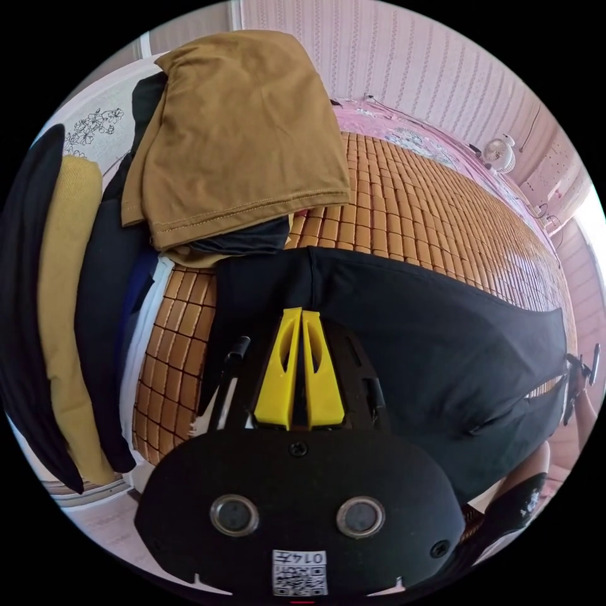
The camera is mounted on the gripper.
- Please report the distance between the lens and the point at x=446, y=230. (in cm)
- Close to 25.3 centimeters.
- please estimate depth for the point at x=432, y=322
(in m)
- Looks like 0.182 meters.
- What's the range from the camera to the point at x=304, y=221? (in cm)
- The depth is 24.4 centimeters.
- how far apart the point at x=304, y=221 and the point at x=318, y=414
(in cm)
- It's about 24.9 centimeters.
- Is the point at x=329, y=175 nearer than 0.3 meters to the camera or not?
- yes
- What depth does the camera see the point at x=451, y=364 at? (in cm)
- Depth: 16.6 centimeters.
